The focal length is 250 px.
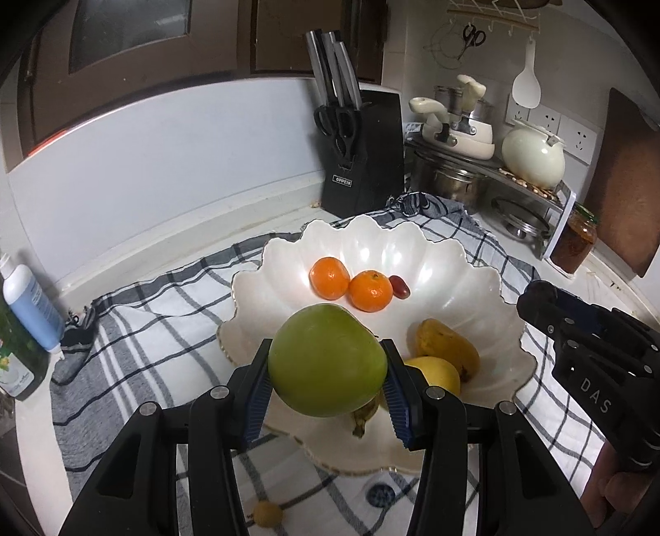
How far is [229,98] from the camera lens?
0.903ft

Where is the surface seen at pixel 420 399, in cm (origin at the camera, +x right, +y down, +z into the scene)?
(3.0, 3.8, 7.0)

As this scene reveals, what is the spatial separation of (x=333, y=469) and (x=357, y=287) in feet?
0.60

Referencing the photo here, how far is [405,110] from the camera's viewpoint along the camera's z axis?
45.6cm

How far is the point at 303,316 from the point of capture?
0.10 m

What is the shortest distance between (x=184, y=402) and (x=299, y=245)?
20.8cm

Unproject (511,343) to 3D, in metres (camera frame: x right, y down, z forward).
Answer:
(0.179, 0.062, 0.194)

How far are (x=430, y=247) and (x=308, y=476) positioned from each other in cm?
28.1

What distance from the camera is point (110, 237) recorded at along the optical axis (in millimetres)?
261

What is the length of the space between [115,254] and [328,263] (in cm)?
30.9

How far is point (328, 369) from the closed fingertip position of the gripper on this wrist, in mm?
50

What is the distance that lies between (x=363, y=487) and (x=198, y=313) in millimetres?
252

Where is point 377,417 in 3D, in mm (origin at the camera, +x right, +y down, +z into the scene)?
(42, 113, 185)

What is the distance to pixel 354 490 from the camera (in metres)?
0.15

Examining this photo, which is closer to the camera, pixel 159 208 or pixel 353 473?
pixel 353 473

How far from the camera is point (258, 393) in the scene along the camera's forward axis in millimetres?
79

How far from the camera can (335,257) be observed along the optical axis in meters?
0.30

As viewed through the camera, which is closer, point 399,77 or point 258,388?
point 258,388

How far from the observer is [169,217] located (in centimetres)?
31.9

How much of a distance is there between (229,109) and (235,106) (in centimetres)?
1.0

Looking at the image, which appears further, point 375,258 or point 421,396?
point 375,258

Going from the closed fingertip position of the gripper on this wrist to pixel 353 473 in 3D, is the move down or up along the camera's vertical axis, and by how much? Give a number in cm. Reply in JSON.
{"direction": "down", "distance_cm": 6.9}

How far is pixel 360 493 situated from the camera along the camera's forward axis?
0.14 metres

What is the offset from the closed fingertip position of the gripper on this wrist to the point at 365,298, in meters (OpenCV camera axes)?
(0.040, -0.015, 0.132)

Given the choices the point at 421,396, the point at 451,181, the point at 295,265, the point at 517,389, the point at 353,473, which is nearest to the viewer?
the point at 421,396

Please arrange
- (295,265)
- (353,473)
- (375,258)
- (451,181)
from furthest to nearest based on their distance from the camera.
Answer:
1. (451,181)
2. (375,258)
3. (295,265)
4. (353,473)

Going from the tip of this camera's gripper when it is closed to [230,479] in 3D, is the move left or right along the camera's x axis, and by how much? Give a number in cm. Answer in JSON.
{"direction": "left", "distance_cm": 2.3}
